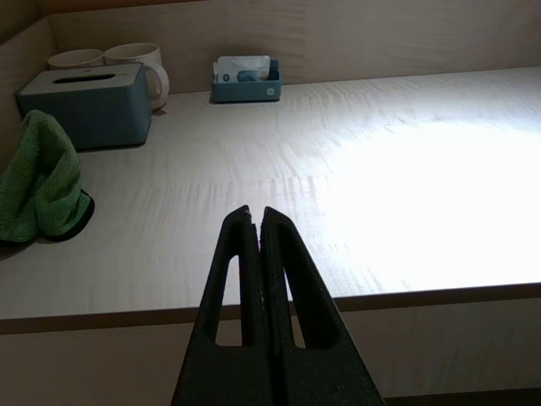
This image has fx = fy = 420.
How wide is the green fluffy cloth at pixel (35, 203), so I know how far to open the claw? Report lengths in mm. 96mm
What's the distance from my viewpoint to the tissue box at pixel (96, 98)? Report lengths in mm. 552mm
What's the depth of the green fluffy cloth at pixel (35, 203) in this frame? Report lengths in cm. 43.6cm
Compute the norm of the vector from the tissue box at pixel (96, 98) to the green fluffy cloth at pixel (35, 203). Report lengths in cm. 19.0cm
